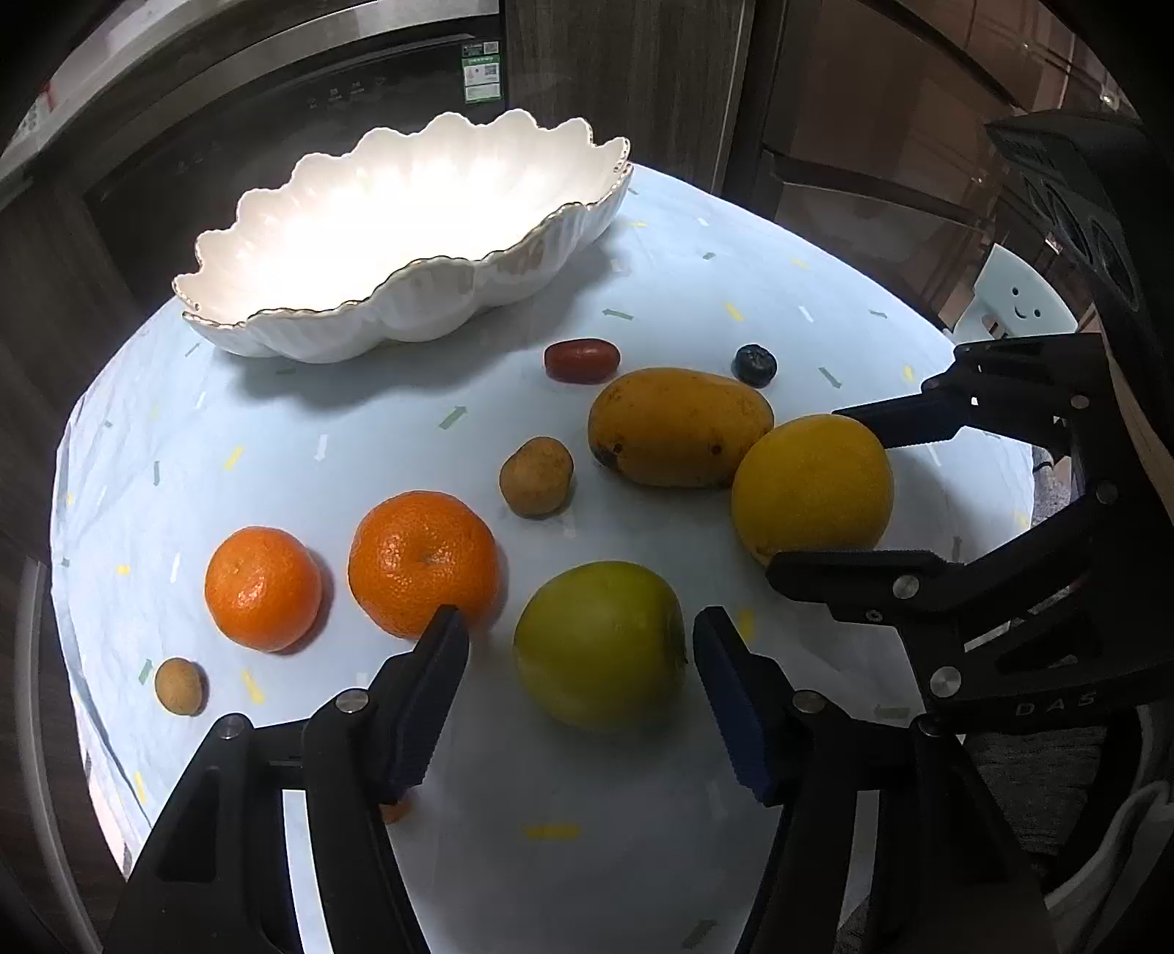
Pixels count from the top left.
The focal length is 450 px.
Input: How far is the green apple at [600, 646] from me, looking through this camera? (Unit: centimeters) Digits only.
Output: 10.1
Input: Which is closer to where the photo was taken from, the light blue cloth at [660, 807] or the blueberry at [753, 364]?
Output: light blue cloth
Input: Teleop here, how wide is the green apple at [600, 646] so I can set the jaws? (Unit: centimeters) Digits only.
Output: 4.4
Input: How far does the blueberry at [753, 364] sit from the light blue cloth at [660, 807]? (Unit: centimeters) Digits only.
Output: 18.5
